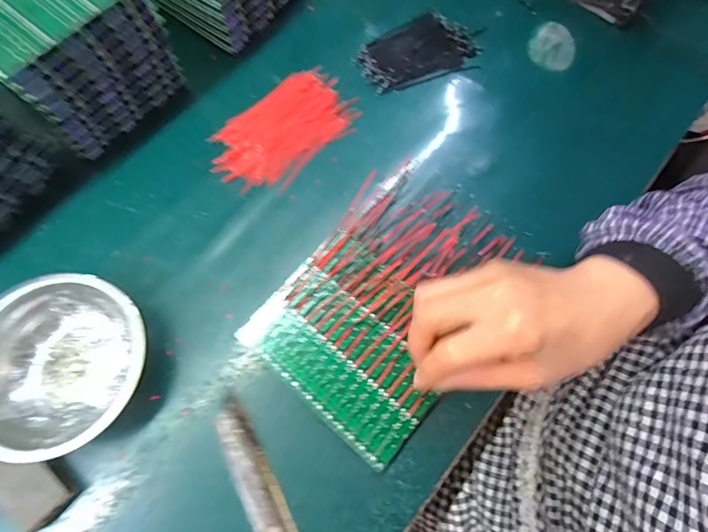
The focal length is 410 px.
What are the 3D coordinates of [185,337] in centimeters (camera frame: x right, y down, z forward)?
(-14.0, 5.9, 33.8)

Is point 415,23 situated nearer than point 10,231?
No

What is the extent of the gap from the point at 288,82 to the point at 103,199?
0.695ft

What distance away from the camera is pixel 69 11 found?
0.30 m

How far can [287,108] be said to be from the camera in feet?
1.33

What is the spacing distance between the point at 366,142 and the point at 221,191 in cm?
14.6

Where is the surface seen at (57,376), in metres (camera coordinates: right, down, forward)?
(-0.237, 0.088, 0.325)

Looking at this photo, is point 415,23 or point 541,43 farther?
point 541,43

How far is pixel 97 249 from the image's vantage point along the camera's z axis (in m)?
0.36

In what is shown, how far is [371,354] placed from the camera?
0.32 m

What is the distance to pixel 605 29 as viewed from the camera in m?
0.45

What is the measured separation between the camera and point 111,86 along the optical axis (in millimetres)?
351

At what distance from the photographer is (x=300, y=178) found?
387mm

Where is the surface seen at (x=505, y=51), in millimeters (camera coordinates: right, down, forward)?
(179, -252, 480)

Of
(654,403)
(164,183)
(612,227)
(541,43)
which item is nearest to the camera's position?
(654,403)

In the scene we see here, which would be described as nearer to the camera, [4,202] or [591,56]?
[4,202]

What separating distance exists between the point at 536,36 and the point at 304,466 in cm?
54.5

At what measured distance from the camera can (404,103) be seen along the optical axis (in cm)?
41.2

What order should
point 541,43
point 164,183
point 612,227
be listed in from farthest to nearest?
point 541,43 > point 164,183 > point 612,227

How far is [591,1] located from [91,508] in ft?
2.17

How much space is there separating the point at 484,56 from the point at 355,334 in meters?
0.33

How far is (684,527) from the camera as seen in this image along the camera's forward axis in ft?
0.70

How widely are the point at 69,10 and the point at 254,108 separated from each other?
0.16 m
